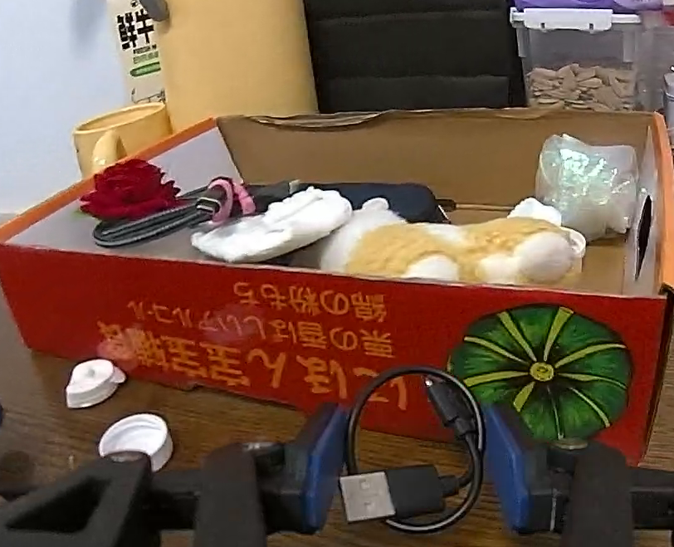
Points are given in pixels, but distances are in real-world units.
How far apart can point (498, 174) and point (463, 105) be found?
0.185 metres

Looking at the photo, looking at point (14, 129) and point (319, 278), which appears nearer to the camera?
point (319, 278)

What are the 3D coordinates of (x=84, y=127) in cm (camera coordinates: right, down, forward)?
(-25.0, -14.0, 55.8)

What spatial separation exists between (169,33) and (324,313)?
1.260 ft

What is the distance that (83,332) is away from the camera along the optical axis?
0.946 ft

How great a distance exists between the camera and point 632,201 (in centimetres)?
31.0

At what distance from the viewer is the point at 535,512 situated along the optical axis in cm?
9.2

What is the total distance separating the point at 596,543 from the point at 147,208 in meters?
0.297

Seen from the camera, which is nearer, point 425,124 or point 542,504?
point 542,504

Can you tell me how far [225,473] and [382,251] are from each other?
0.527ft

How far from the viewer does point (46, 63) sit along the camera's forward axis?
94.7cm

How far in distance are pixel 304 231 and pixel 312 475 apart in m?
0.179

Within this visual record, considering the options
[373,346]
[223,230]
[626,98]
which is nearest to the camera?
[373,346]

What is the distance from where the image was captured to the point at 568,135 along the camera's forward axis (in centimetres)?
35.6

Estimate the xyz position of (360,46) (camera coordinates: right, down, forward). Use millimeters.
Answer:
(19, -222, 578)

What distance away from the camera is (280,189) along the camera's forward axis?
0.329 meters

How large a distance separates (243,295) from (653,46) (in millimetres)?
445

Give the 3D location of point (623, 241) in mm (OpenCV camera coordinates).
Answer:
(166, -18, 331)

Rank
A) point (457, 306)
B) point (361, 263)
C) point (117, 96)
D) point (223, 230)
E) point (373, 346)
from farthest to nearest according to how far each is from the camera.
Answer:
point (117, 96), point (223, 230), point (361, 263), point (373, 346), point (457, 306)

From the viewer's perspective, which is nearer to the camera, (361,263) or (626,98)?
(361,263)

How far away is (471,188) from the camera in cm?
40.5

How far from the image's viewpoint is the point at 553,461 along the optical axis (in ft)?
0.318

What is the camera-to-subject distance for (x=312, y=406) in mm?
238
